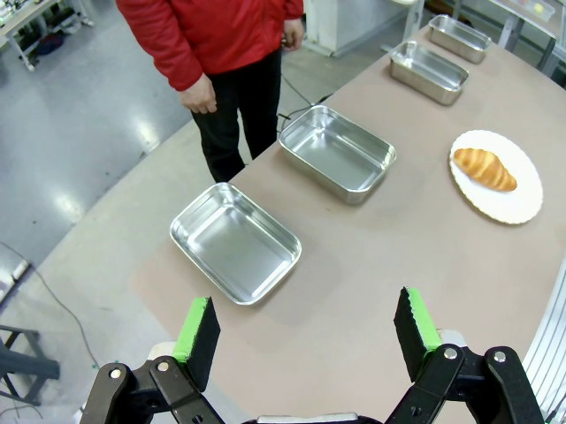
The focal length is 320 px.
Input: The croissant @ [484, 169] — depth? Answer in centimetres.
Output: Somewhere near 50.7 cm.
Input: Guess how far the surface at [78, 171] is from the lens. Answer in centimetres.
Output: 179.4 cm from the camera.
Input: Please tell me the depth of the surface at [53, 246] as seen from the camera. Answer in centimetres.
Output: The camera is 155.2 cm from the surface at [53, 246].
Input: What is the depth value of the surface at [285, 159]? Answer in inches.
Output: The surface at [285, 159] sits about 23.2 in away.
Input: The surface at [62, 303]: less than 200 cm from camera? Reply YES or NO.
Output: YES
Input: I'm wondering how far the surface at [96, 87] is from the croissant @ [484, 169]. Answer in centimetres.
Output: Best guess: 275.5 cm.
